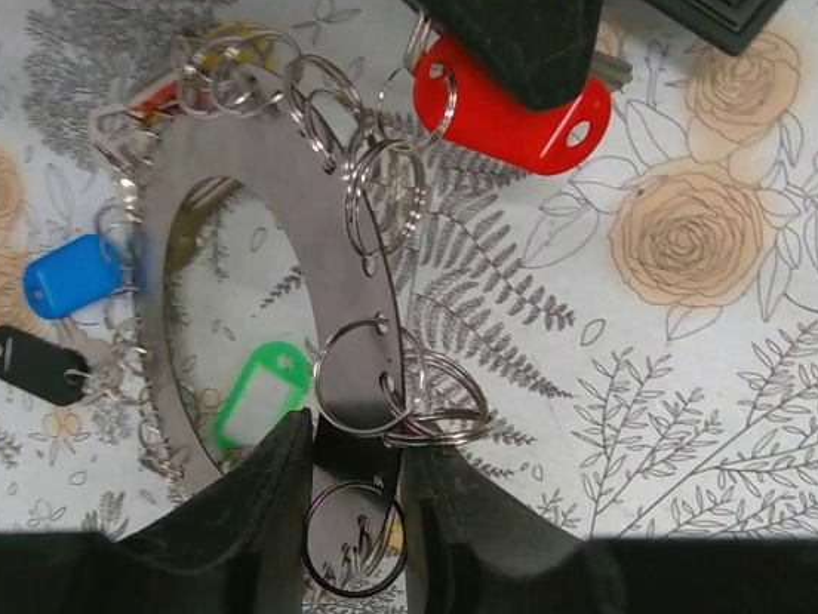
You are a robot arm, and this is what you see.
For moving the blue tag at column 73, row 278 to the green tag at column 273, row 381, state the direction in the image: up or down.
Down
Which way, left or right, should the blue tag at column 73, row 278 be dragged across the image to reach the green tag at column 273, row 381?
Right
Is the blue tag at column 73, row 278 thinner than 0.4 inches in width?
No
